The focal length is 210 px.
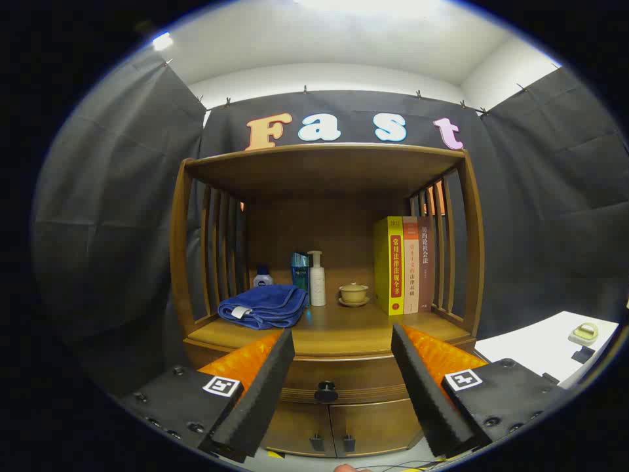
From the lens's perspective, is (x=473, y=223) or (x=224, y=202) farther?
(x=224, y=202)

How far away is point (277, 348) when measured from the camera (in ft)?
0.37

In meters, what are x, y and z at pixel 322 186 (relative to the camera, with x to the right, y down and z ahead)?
(0.021, -0.166, 0.611)

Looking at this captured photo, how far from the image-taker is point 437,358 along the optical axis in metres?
0.08

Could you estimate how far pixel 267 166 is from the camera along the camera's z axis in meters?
0.47

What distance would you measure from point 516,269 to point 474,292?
85.1 cm

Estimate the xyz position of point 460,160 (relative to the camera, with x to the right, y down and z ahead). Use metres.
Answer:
(0.319, -0.203, 0.373)

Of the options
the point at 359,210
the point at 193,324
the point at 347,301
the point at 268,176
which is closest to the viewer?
the point at 193,324

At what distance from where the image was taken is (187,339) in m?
0.35

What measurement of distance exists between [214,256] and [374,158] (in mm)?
494

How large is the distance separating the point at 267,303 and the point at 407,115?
1.11 meters

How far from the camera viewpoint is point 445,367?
69 millimetres

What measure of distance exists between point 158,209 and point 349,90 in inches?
46.40

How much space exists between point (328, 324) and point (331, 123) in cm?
93.1

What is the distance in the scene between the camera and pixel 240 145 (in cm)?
90.7

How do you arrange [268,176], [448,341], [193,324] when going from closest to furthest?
[448,341] → [193,324] → [268,176]

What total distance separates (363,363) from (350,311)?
28.6 centimetres

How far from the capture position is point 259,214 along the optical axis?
2.563 ft

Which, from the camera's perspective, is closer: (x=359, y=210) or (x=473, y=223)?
(x=473, y=223)

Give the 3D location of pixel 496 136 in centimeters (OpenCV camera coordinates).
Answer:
(101.3, -69.6, 76.2)

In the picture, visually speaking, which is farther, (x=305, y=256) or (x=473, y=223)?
(x=305, y=256)

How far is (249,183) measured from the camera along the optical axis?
567 mm

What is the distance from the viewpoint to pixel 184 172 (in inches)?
16.43
